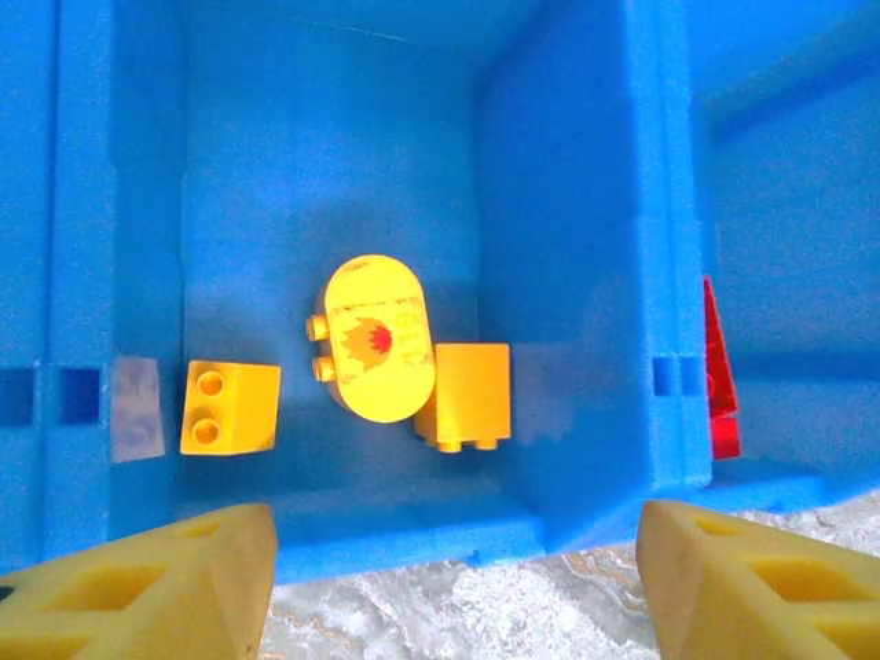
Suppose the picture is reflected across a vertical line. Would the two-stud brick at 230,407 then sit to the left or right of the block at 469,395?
Right
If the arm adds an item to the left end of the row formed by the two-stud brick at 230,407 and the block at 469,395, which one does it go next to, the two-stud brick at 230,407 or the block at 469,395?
The two-stud brick
